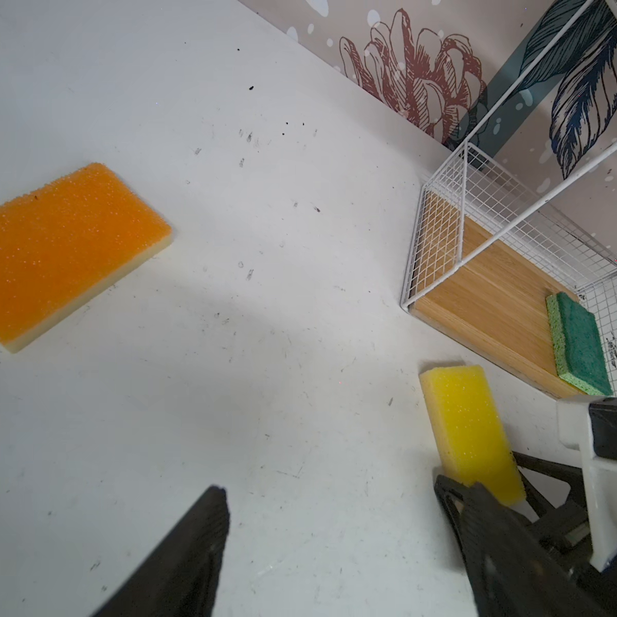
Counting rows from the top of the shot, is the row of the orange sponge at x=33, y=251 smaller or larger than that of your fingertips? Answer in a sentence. The row number is smaller for the orange sponge at x=33, y=251.
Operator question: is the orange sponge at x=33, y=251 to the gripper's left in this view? yes
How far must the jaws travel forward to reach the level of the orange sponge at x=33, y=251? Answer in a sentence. In the pointing direction, the distance still to close between the jaws and the orange sponge at x=33, y=251 is 138 millimetres.
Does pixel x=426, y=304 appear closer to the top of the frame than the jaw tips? Yes.
